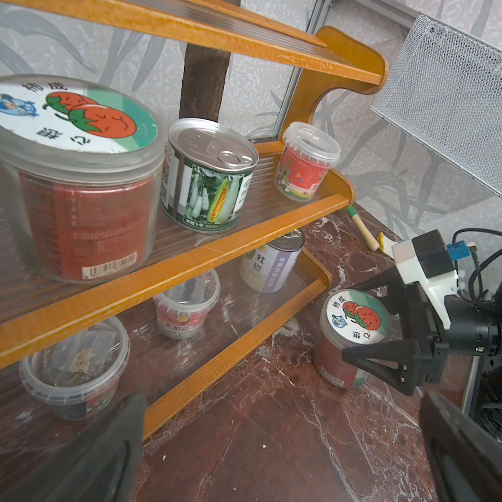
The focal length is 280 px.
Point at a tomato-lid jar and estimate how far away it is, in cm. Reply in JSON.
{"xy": [355, 319], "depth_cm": 33.5}
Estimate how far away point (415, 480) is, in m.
0.327
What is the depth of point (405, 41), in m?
0.608
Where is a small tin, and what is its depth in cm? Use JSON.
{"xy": [210, 157], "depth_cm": 22.4}
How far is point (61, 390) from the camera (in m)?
0.193
